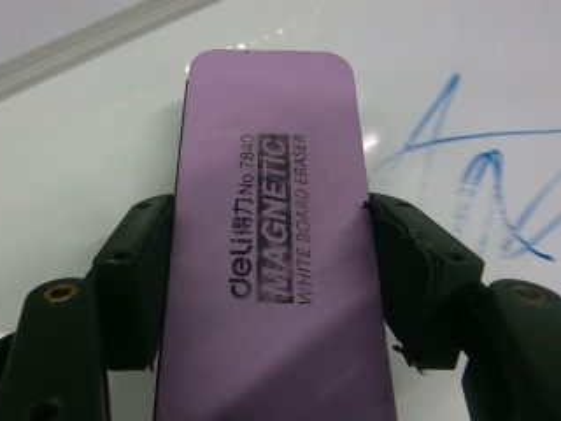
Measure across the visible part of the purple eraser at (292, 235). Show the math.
Actual size ~ 4.4 cm
Opposite edges: (174, 235), (370, 235)
Size in the image = 370 - 174 = 196 px
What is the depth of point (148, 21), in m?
0.17
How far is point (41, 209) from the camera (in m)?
0.13
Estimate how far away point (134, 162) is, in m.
0.14
